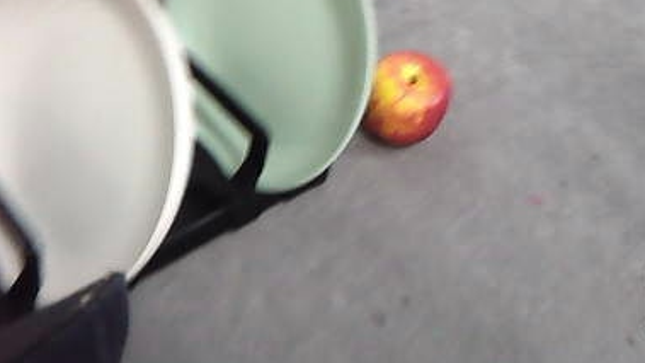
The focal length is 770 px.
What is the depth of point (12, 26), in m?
0.50
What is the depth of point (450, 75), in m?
0.73
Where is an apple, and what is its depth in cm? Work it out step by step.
Pixel: (409, 94)
Edges: (398, 144), (420, 52)
Size in pixels = √((420 - 398)² + (144 - 52)²) = 95 px
True size ≈ 7.7 cm
Distance from the camera = focal length × true size / size in pixels = 770 × 7.7 / 95 = 62.4 cm
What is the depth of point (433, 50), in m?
0.76
